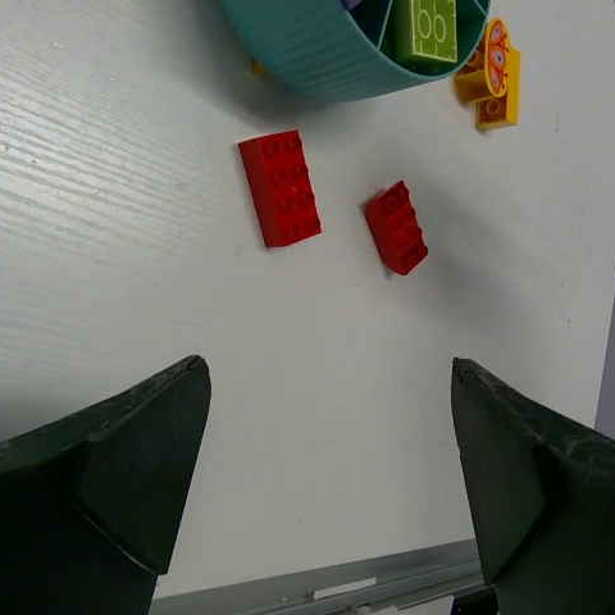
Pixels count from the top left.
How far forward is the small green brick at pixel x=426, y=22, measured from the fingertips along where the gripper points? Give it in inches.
~7.7 in
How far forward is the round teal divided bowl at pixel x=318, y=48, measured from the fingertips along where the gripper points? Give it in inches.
~6.7 in
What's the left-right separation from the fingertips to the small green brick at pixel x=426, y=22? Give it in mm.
Right: 44 mm
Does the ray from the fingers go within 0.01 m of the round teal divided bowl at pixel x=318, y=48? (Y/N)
N
